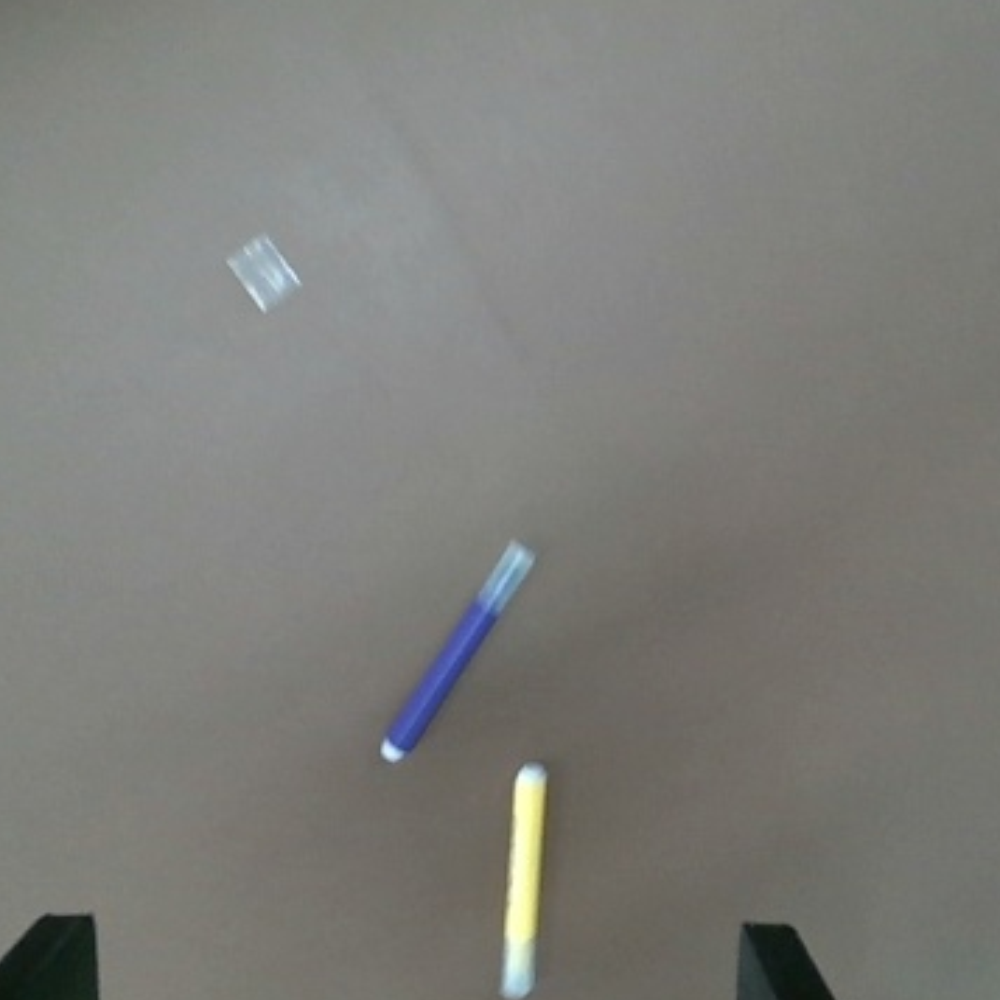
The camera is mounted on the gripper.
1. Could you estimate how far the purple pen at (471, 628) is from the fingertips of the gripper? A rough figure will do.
0.41 m away.
